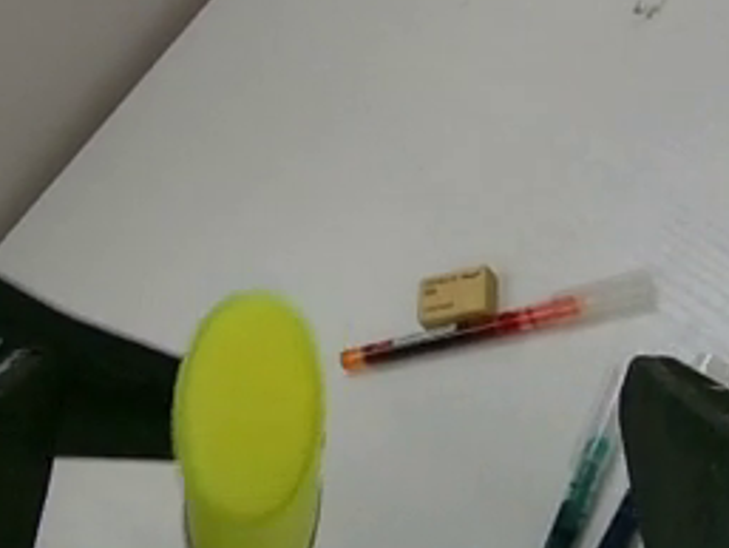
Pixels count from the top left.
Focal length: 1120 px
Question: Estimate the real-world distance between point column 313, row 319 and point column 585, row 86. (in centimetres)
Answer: 16.5 centimetres

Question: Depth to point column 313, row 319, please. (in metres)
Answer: 0.529 metres

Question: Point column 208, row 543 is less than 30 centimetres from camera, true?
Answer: yes

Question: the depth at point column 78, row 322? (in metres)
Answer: 0.159 metres

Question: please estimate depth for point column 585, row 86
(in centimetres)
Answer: 51.0 centimetres

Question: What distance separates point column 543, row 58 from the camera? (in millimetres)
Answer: 532 millimetres

